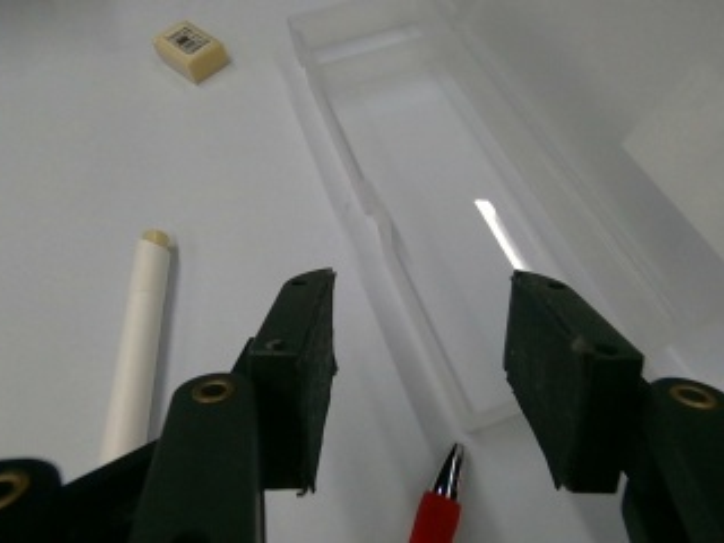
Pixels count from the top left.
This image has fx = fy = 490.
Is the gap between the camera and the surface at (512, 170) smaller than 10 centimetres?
No
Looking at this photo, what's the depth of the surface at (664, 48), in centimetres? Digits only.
14.5
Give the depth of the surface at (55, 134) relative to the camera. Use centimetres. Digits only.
24.0
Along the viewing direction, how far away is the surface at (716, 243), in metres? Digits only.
0.136
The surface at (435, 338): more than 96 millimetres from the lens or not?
Yes
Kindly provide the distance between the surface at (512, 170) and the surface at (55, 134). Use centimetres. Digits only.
21.6
